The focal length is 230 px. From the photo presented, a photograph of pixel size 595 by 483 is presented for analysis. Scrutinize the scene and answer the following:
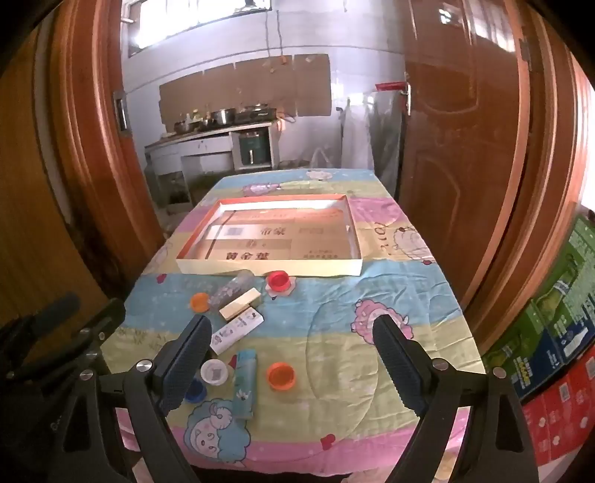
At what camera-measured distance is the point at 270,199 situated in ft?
1.669

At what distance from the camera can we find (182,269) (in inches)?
14.10

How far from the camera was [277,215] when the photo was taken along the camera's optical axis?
48.9 centimetres

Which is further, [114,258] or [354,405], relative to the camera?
[114,258]

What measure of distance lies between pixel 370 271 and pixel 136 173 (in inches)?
18.23

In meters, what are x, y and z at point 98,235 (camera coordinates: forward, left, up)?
(0.292, 0.340, 0.033)

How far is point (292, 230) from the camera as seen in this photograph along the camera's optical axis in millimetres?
433

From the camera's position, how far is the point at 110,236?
12.12 inches

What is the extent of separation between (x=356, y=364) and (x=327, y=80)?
90.29 inches

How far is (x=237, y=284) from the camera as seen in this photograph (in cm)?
31.7

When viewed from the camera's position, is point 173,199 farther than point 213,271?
Yes

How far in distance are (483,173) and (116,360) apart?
2.866 ft

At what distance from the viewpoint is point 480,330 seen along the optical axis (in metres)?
0.490

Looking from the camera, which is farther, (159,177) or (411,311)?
(159,177)

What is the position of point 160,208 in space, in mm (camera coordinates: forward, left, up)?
(2203, 1477, 512)

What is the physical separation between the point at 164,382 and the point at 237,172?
6.562 ft

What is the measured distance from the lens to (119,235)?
1.076 ft
